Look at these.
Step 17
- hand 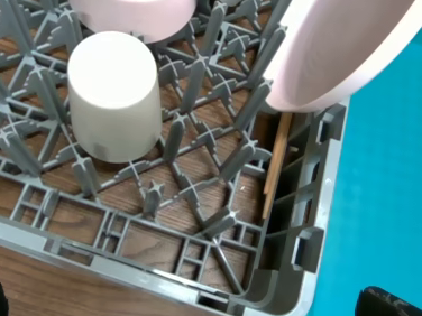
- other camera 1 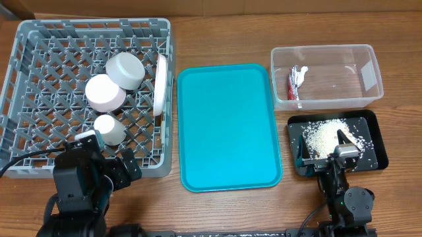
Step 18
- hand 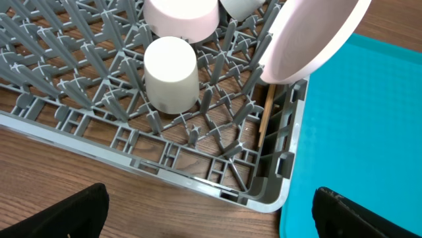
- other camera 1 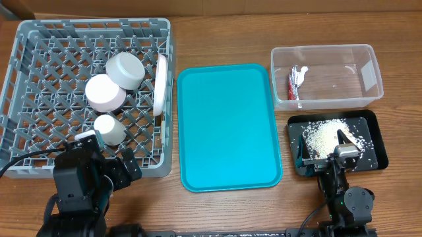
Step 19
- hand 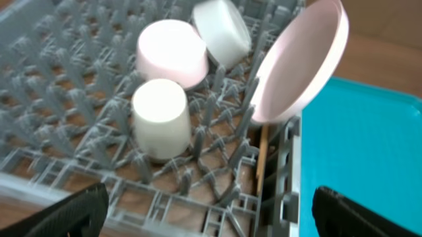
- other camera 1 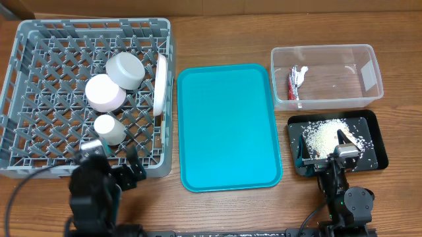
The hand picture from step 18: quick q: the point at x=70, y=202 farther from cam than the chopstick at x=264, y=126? No
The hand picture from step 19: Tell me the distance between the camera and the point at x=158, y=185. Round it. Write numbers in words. Twenty-nine centimetres
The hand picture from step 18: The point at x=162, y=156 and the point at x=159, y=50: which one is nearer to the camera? The point at x=159, y=50
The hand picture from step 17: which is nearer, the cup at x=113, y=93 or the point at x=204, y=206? The cup at x=113, y=93
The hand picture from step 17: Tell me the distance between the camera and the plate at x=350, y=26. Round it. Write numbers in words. Thirty-one centimetres
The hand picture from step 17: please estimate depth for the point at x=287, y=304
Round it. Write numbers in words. Twenty-three centimetres
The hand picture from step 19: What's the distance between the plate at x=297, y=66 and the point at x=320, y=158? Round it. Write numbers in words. Sixteen centimetres
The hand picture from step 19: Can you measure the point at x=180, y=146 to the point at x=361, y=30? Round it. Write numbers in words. Fifty-nine centimetres
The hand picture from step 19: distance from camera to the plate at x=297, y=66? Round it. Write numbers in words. Thirty-two centimetres
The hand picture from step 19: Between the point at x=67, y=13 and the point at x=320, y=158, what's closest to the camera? The point at x=320, y=158
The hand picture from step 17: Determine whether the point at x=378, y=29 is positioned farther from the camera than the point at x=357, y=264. No
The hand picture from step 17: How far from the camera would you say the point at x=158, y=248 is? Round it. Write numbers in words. Thirty-one centimetres
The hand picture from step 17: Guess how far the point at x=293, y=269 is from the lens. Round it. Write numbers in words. Twenty-five centimetres
